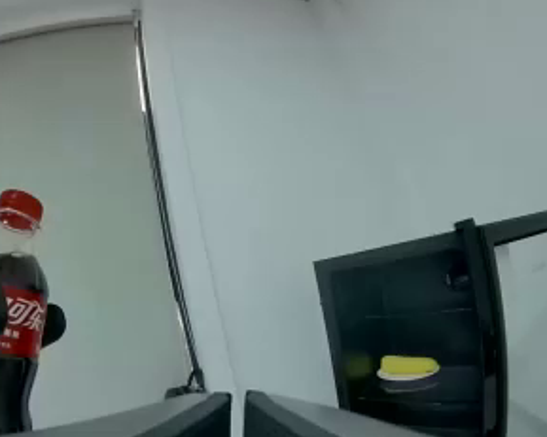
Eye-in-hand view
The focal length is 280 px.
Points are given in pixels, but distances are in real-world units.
Measured point to point, point (260, 341) and point (195, 52) are 1.288 m apart.
In this image, the depth of point (398, 381) is roughly 0.691 m.
The distance from the camera to point (260, 341) comes out to 0.999 m.
